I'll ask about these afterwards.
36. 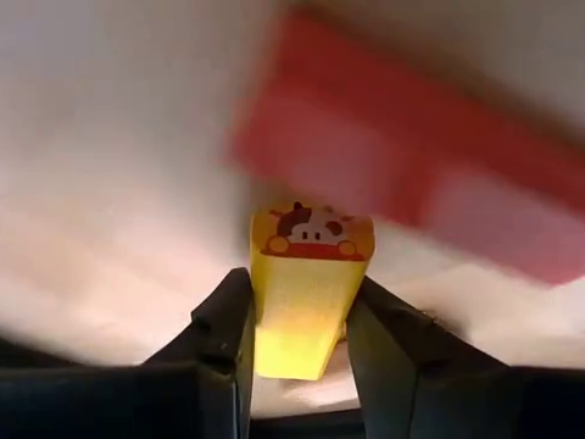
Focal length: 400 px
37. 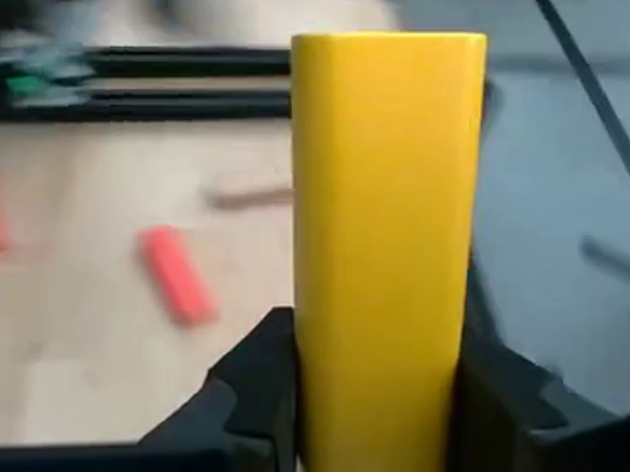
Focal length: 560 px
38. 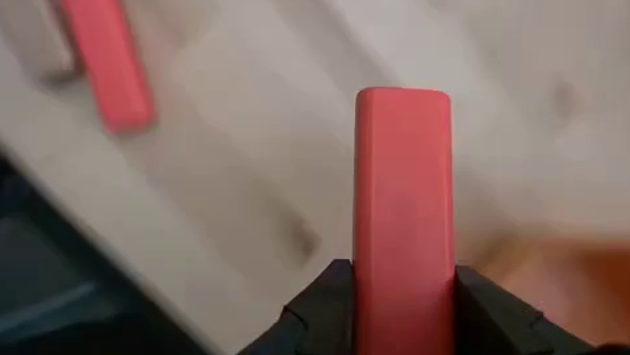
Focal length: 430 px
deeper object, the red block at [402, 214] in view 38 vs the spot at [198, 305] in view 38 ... the spot at [198, 305] in view 38
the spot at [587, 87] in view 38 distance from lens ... 24.4 cm
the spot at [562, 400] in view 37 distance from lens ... 7.1 cm
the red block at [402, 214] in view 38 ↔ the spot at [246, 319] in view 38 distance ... 18.7 cm
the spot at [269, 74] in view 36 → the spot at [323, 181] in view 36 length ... 2.0 cm
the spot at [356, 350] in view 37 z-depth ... 7.9 cm
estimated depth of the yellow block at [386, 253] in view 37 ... 7.7 cm
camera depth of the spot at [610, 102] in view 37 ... 189.5 cm
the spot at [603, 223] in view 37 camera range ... 160.7 cm
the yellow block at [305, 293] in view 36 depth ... 8.6 cm
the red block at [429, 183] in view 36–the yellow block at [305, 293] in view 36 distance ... 3.5 cm
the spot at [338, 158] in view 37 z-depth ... 7.2 cm
